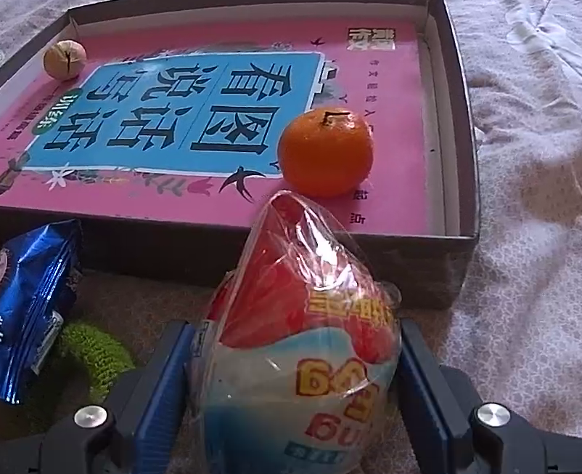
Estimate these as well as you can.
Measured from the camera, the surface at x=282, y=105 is 22.3 cm away.
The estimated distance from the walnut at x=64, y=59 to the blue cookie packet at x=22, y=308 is 21.6 cm.
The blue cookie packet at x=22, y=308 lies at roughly 11.9 cm from the camera.
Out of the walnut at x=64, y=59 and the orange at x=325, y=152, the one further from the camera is the walnut.
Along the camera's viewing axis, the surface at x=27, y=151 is 23.0 cm out.
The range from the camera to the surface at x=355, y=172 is 16.0 cm.
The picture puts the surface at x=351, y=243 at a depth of 12.6 cm.
